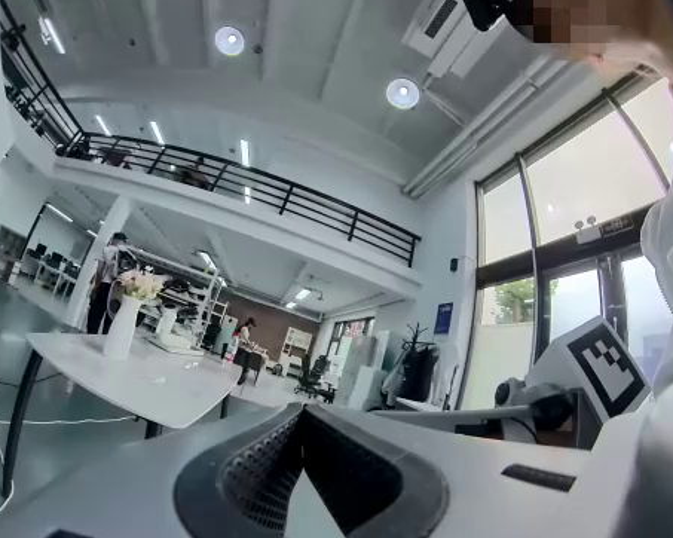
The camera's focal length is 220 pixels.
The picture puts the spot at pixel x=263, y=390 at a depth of 461 cm.
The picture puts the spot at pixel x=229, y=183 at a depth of 402 cm.
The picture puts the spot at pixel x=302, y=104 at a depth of 468 cm.
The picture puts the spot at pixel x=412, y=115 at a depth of 430 cm.
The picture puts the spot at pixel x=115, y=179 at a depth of 284 cm.
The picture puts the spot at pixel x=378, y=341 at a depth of 408 cm.
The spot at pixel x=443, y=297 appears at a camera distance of 340 cm.
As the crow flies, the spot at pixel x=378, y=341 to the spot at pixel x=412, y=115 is 463 cm.
